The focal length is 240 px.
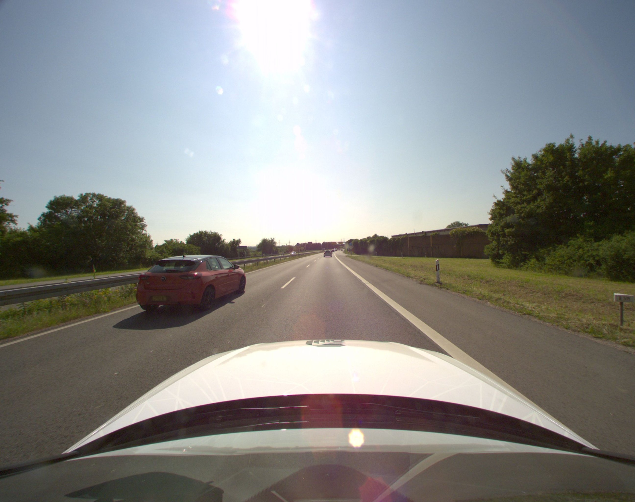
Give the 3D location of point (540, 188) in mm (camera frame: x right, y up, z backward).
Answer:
(20159, 5581, -21914)

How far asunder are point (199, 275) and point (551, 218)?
2677 centimetres

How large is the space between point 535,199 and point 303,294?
83.7ft

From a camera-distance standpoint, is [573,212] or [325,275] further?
[573,212]

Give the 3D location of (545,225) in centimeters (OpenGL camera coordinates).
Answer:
(1933, 209, -2055)

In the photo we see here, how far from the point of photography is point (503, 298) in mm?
6700

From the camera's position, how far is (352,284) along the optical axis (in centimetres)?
1062

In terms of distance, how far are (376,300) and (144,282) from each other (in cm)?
564

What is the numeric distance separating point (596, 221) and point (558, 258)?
453 cm

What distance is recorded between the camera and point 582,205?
18.4 metres

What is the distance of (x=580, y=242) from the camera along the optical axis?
1692 cm

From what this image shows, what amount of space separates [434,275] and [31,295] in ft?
54.4

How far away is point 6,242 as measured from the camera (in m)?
22.9

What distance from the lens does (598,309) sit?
6.28 m

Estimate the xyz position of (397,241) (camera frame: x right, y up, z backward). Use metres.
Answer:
(18.40, 1.98, -57.88)

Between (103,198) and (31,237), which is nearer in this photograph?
(31,237)

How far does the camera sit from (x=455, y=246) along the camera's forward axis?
4518cm

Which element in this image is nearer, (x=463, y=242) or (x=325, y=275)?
(x=325, y=275)

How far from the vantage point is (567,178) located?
65.4 ft

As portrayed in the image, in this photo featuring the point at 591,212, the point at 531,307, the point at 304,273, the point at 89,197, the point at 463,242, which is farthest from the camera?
the point at 463,242

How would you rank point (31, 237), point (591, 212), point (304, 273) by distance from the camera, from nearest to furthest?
point (304, 273) < point (591, 212) < point (31, 237)

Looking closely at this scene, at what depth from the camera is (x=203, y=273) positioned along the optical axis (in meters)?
6.07

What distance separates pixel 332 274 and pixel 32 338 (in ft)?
39.0
